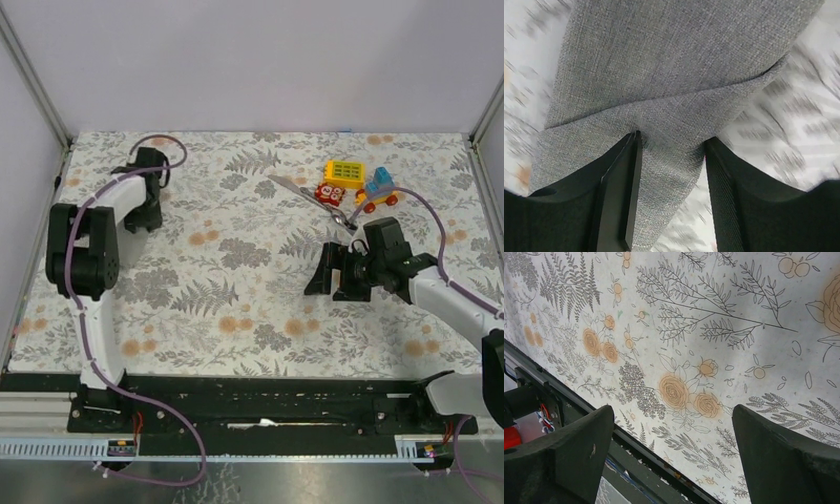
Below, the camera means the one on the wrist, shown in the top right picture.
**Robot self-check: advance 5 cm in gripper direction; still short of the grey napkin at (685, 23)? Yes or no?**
No.

